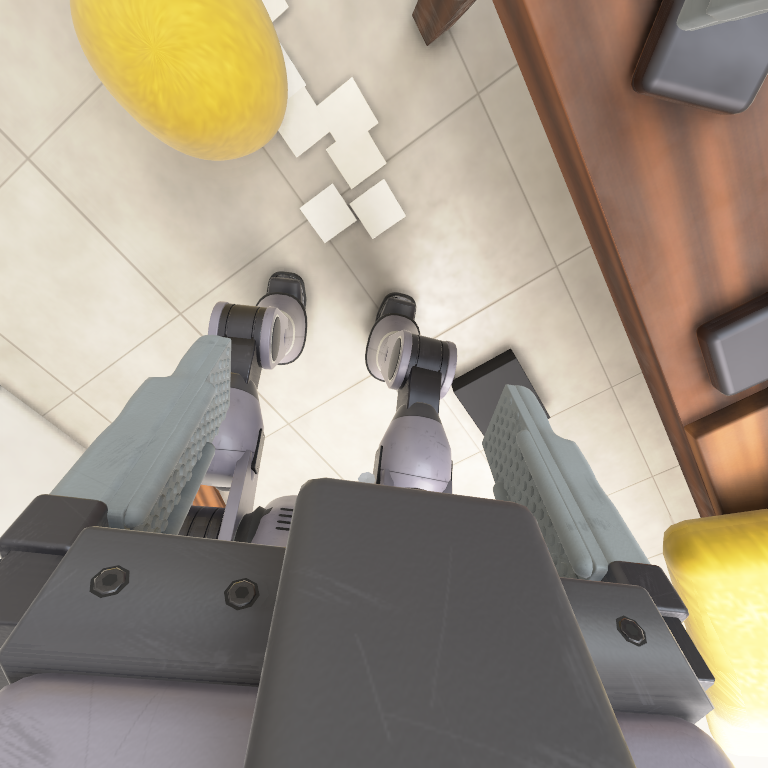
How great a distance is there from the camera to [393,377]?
30.28 inches

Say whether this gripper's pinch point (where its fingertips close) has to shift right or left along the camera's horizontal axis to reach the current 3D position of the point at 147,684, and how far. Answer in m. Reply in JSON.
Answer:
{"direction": "left", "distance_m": 0.022}

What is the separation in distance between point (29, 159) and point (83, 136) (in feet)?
0.468

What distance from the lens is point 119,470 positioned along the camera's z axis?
0.290 ft

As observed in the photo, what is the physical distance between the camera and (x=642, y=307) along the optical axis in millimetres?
370

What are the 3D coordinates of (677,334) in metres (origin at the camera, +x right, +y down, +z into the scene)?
(0.256, -0.043, 0.384)

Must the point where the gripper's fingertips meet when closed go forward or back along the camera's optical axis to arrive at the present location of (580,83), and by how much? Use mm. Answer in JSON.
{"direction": "forward", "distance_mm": 128}

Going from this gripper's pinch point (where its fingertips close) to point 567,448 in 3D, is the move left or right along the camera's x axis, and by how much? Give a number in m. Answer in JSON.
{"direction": "right", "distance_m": 0.060}

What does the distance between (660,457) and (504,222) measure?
1009mm

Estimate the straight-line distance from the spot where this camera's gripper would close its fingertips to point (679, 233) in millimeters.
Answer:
318

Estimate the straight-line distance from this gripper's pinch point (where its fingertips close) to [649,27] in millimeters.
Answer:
304

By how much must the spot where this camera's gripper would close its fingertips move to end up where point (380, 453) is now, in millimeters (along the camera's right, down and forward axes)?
(1, 104, 524)

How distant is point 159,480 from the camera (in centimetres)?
9.1

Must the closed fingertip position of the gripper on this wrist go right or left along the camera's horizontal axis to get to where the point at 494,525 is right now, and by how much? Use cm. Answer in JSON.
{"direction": "right", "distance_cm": 2.0}

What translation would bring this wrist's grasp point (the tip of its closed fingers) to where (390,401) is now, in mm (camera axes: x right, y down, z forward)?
(26, 50, 1197)

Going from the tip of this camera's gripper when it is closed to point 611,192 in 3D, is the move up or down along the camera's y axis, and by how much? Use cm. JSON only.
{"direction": "up", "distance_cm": 14.4}

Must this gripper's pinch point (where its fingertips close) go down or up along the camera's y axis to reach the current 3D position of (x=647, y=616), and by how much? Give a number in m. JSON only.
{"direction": "down", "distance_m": 0.035}

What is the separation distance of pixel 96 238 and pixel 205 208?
0.945 feet

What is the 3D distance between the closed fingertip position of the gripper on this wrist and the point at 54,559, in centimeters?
10.2

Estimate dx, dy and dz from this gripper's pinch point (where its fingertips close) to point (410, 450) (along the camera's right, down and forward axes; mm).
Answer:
(45, 95, 494)
